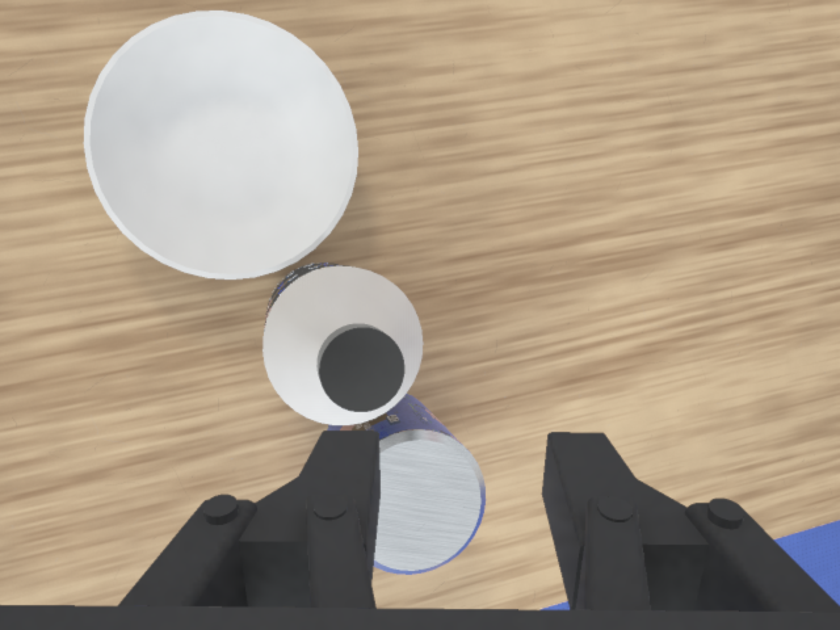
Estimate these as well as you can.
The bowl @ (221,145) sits 15 inches from the camera.
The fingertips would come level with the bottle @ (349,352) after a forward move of 4 inches.
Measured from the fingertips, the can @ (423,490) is 8 inches away.
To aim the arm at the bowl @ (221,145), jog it 5 inches left and 0 inches up.
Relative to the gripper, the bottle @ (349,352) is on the left.
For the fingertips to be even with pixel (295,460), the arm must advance 10 inches.
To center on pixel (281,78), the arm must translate left.
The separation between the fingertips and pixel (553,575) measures 15 inches.
